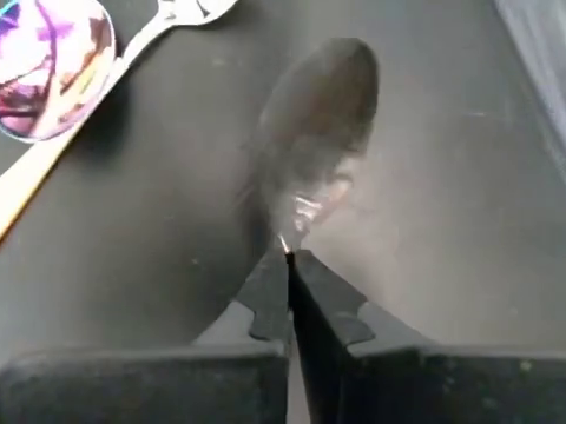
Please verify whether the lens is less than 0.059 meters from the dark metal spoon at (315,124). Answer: No.
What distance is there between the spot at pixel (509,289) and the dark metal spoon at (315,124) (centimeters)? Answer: roughly 10 centimeters
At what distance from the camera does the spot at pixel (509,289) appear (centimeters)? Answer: About 16 centimeters from the camera.
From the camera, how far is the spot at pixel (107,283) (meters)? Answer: The camera is 0.13 meters from the spot at pixel (107,283).
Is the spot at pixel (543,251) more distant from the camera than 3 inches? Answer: Yes.
